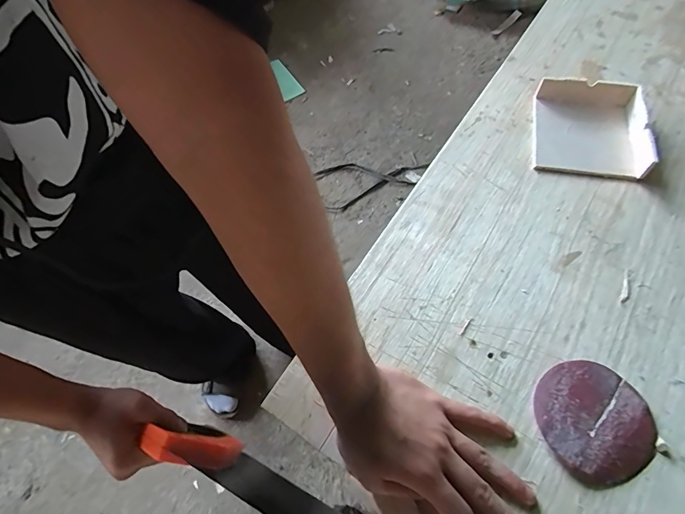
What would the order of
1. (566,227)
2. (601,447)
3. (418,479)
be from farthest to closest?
(566,227), (601,447), (418,479)

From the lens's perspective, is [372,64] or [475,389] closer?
[475,389]

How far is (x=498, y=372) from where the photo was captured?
1.220 feet

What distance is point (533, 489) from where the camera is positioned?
1.065 feet

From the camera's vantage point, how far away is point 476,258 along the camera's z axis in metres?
0.424

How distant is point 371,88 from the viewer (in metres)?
1.658

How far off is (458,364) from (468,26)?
5.872 ft

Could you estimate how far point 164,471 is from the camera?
1.022 m

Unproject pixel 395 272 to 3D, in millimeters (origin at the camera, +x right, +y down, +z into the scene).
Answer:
(56, 16, 423)

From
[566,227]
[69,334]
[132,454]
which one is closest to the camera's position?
[132,454]

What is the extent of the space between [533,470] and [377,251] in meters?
0.243

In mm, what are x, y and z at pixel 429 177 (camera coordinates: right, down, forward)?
(103, -94, 477)

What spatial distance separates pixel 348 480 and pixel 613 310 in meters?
0.837

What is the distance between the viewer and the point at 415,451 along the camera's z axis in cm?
30.6

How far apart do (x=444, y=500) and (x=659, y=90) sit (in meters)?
0.555

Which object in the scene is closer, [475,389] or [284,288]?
[284,288]

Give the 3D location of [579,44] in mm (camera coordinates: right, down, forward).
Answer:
(339, -306, 577)

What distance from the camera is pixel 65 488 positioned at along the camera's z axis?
1017 mm

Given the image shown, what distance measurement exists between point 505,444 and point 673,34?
2.044 ft

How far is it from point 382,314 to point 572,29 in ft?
1.703

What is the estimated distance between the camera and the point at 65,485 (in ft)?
3.337

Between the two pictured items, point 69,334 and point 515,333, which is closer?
point 515,333

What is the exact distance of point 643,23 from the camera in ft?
1.889
